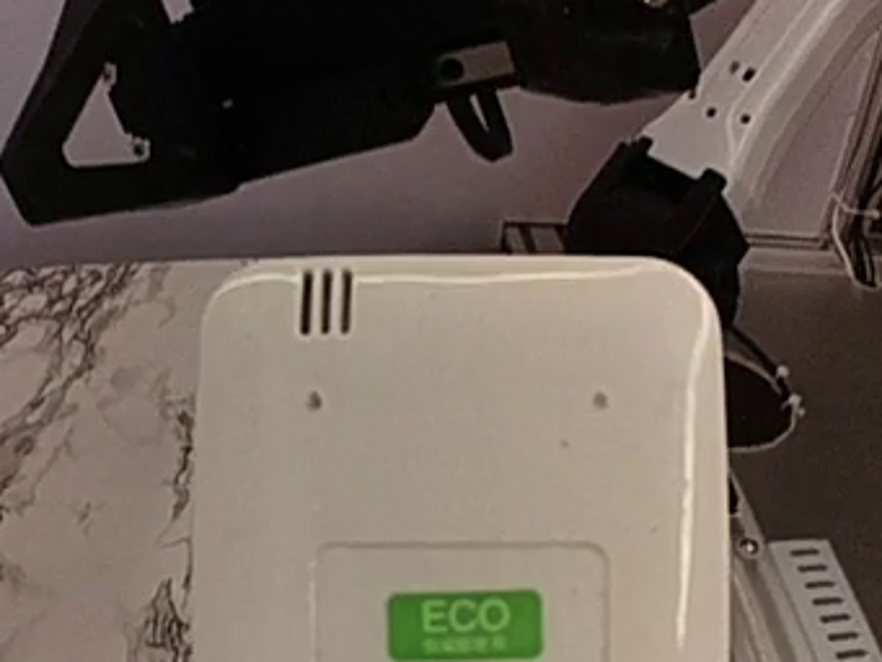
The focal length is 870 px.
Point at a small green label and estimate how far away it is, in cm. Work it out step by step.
Pixel: (430, 624)
Opposite edges: (389, 625), (541, 625)
Size in pixels = 541 − 389 = 152 px
Real size ≈ 1.5 cm
Depth = focal length × real size ÷ size in pixels = 870 × 1.5 ÷ 152 = 8.6 cm
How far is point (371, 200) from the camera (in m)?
0.643
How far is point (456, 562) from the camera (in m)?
0.084
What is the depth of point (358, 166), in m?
0.623
